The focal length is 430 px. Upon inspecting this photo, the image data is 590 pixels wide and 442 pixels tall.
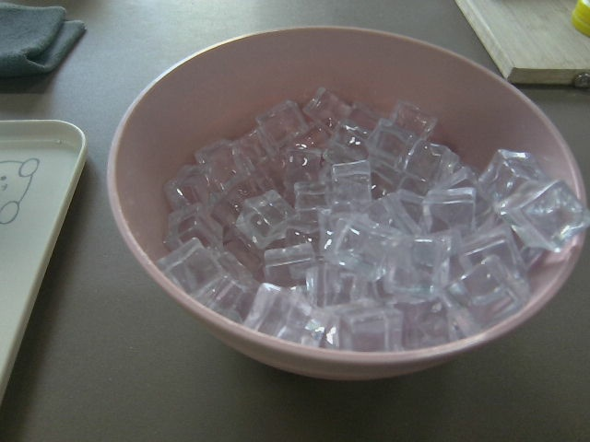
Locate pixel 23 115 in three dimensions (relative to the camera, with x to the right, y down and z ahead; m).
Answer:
(-0.216, -0.086, 0.340)

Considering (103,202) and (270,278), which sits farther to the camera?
(103,202)

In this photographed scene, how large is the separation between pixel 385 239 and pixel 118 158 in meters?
0.12

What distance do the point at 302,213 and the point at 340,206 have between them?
25 millimetres

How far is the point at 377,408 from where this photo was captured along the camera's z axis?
8.26 inches

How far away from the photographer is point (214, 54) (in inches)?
9.08

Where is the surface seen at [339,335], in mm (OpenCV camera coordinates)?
(16, 41, 156)

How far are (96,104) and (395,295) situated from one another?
0.983 feet

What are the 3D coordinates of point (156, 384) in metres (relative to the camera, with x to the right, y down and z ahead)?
(-0.070, 0.080, 0.214)

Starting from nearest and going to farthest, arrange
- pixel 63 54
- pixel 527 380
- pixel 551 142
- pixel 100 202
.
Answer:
pixel 551 142, pixel 527 380, pixel 100 202, pixel 63 54

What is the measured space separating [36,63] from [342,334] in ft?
1.18

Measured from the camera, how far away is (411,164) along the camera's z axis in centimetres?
23.2

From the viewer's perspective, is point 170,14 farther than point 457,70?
Yes

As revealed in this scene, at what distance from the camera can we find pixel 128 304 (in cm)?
24.1

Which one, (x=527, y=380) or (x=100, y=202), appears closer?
(x=527, y=380)

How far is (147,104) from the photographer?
0.674 ft

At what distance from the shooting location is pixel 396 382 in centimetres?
21.9

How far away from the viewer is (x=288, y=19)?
0.45 m

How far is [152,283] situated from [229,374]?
2.85 inches

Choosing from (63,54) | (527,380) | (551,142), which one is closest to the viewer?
(551,142)

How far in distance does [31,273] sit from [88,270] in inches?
1.21

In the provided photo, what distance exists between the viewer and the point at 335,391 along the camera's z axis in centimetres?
21.5

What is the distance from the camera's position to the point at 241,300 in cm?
17.0
